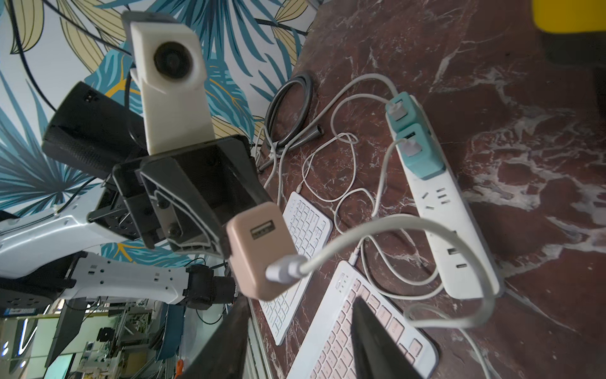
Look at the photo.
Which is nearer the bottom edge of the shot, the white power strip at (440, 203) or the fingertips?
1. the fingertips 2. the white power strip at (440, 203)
1
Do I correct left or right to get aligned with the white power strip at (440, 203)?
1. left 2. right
2
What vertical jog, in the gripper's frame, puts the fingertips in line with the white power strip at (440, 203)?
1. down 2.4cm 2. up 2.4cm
1
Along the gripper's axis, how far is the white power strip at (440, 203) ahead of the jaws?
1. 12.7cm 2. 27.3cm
1
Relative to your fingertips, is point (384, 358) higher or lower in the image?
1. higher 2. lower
2
